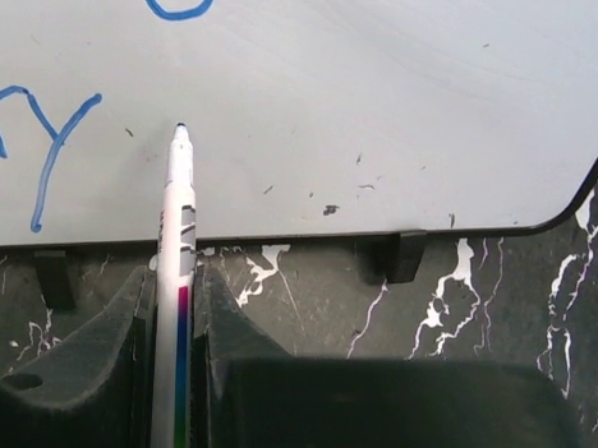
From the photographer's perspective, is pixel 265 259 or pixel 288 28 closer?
pixel 288 28

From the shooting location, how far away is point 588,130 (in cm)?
24.0

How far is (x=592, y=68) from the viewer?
0.22 meters

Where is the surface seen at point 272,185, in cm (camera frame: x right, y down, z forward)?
(-1.2, -1.6, 22.9)

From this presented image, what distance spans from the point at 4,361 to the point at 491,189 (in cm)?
22.9

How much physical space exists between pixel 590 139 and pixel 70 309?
233 millimetres

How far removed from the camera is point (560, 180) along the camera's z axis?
10.09 inches

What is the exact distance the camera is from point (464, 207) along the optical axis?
258 mm

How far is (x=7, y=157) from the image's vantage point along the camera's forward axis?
0.19m

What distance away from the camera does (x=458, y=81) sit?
212 millimetres

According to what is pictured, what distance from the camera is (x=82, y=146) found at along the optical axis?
0.646 ft

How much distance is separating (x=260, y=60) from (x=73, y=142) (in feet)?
0.24

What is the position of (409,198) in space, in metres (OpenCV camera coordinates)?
(0.046, -0.011, 0.248)

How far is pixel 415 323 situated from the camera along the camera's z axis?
0.951ft

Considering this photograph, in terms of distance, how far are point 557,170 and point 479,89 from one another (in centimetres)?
6.1

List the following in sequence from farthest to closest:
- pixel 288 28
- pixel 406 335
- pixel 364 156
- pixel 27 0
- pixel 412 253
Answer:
pixel 406 335
pixel 412 253
pixel 364 156
pixel 288 28
pixel 27 0

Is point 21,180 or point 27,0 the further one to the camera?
point 21,180

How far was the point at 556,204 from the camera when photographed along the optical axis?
0.876 feet

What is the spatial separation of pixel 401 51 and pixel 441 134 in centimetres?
4.3

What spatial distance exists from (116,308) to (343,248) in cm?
18.9

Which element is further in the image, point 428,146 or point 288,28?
point 428,146

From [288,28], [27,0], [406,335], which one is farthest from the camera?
[406,335]

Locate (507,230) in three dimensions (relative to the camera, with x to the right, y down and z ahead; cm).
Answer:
(9.4, 0.3, 27.4)
